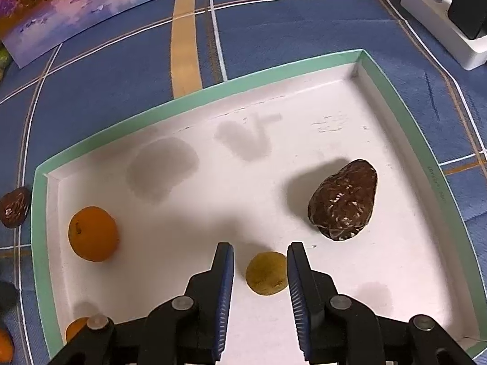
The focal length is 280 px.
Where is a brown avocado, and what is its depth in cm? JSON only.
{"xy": [344, 200], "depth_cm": 14.3}
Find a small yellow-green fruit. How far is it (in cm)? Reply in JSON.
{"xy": [266, 272], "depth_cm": 14.4}
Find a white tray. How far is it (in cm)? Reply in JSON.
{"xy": [376, 72], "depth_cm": 17.7}
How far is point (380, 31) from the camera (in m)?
0.22
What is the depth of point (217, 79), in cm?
21.6
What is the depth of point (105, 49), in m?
0.26
